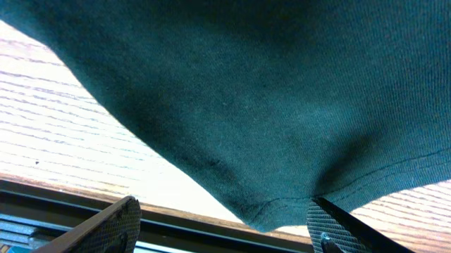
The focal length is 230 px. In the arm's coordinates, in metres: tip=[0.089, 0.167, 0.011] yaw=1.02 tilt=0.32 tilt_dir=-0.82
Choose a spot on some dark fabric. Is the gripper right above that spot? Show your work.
Dark fabric: pixel (284, 94)
Going straight down, the gripper lands at: (226, 174)
Error right in the image ≈ 0.019 m
Error up in the image ≈ 0.045 m
Image right, in the arm's axes = (cos(yaw), sin(yaw)) = (cos(1.02), sin(1.02)) = (0.523, 0.852)
Image up, in the arm's axes = (-sin(yaw), cos(yaw)) = (-0.852, 0.523)
Move = error right × image right + error up × image up = 0.019 × (0.523, 0.852) + 0.045 × (-0.852, 0.523) = (-0.028, 0.040) m
New position = tip + move = (0.089, 0.167) + (-0.028, 0.040) = (0.061, 0.207) m
Distance to move = √((-0.028)² + 0.040²) = 0.049 m
Lined up (within 0.02 m)? 0.049 ≥ 0.02, so no
